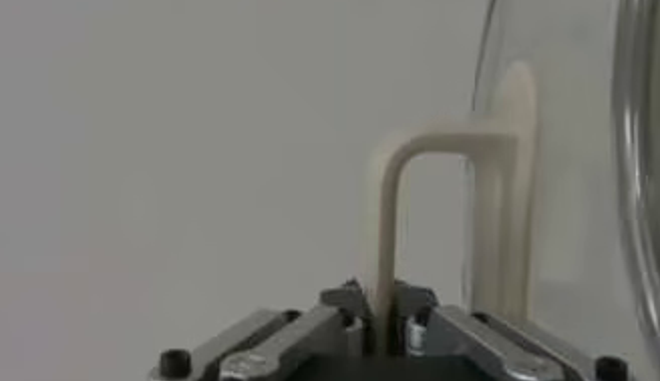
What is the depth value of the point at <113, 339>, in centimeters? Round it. 52 centimeters.
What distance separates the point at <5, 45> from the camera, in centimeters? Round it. 49 centimeters.
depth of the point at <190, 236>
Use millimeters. 506 millimeters.
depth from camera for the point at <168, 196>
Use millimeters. 503 millimeters.
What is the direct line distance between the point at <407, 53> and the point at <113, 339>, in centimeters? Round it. 31 centimeters.
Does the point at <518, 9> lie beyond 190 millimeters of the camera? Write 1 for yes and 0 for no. 1
